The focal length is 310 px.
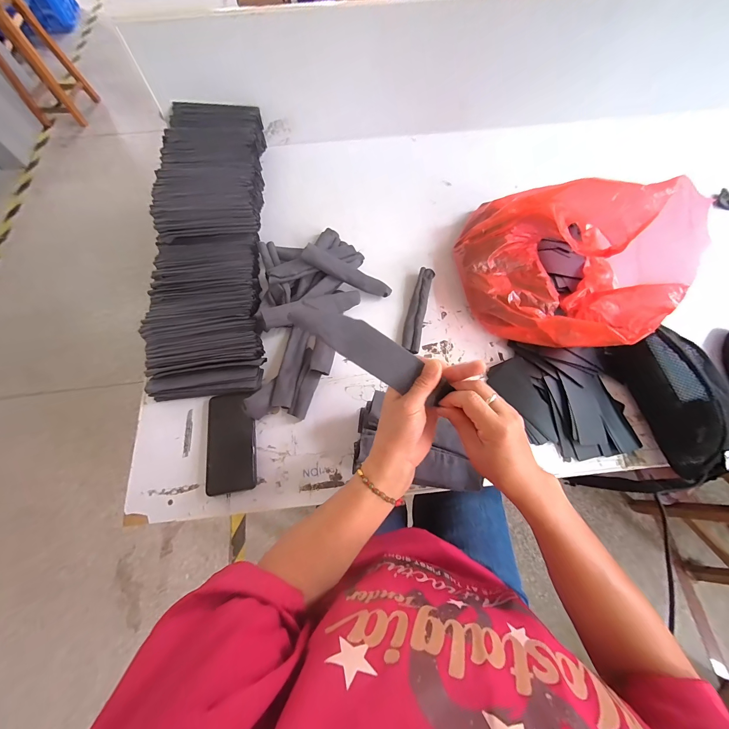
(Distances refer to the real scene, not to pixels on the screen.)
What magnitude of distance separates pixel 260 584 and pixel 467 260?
23.88 inches

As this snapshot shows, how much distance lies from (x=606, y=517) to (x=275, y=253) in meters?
1.528

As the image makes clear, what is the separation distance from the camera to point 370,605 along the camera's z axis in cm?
27.2

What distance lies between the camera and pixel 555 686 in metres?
0.222

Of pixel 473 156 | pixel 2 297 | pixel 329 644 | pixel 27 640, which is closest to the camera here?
pixel 329 644

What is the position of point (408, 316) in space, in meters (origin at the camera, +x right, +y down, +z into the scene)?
(0.088, -0.095, 0.612)

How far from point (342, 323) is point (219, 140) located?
0.633 meters

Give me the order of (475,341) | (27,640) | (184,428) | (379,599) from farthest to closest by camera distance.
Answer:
(27,640), (475,341), (184,428), (379,599)

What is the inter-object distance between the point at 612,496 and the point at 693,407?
0.990 metres

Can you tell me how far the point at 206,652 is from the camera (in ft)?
0.687

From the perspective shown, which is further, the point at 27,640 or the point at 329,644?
the point at 27,640

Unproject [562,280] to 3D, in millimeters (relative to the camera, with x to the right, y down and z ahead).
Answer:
(403, -171, 631)

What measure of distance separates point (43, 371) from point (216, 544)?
139.8cm

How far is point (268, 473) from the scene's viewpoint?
1.688ft

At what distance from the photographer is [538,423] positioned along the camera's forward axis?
1.781ft

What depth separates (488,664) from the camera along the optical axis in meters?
0.227

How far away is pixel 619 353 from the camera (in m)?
0.569

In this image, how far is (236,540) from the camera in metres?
1.178

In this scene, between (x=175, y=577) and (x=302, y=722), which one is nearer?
(x=302, y=722)

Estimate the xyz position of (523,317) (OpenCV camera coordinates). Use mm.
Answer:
(277, -82, 539)

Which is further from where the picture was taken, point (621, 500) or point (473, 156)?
point (621, 500)

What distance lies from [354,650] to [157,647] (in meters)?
0.162

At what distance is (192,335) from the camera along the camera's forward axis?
0.556 meters
